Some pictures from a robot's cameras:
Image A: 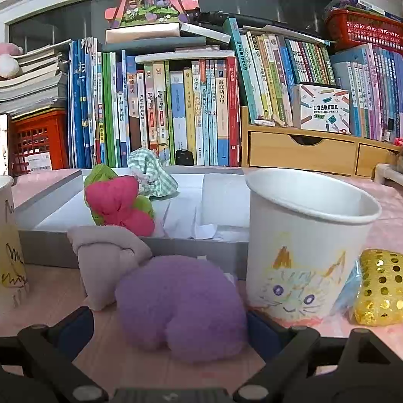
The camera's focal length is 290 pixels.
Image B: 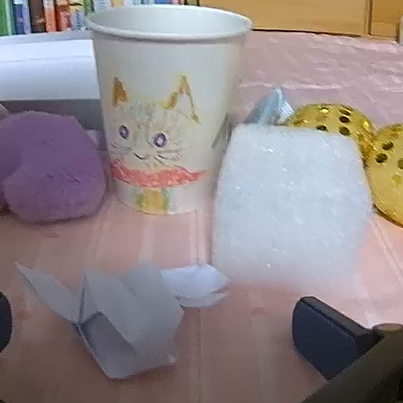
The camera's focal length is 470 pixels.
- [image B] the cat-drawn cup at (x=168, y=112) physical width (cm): 5.9
